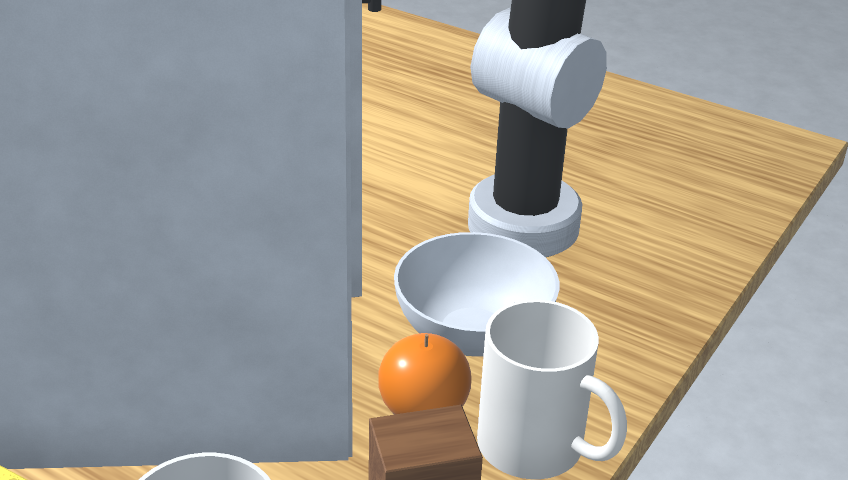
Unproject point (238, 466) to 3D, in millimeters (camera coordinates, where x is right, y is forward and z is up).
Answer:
(-111, 693, -135)

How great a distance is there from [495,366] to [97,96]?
0.312 metres

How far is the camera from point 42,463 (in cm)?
80.9

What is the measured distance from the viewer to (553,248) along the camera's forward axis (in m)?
1.031

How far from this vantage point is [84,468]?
81.3cm

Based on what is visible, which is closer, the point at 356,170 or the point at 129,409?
the point at 129,409

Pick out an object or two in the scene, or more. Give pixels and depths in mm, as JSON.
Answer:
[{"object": "bowl", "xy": [469, 284], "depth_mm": 980}]

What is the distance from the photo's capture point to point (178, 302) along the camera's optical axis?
73.7 cm

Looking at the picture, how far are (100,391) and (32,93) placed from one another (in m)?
0.223

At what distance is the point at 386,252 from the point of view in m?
1.038

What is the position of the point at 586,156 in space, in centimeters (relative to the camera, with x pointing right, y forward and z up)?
(16.6, 118.8, 8.5)

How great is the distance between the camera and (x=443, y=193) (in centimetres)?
112.2

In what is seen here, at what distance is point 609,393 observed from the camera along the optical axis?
767 mm

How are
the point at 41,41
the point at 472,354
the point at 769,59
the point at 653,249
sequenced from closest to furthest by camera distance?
the point at 41,41 → the point at 472,354 → the point at 653,249 → the point at 769,59

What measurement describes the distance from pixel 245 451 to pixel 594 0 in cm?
313.5

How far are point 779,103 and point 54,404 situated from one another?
2.747 m

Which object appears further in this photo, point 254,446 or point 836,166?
point 836,166

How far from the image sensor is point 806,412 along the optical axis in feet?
7.124
